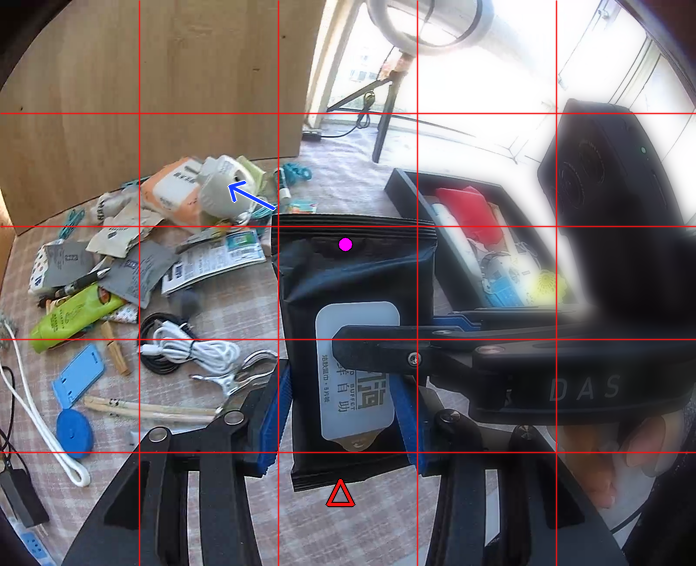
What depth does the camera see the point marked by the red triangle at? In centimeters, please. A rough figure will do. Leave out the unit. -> 19
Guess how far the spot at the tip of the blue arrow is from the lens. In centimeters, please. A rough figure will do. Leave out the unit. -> 22
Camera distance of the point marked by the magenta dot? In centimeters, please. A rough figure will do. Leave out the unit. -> 10
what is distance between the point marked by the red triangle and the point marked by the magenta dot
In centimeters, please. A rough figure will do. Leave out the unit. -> 21
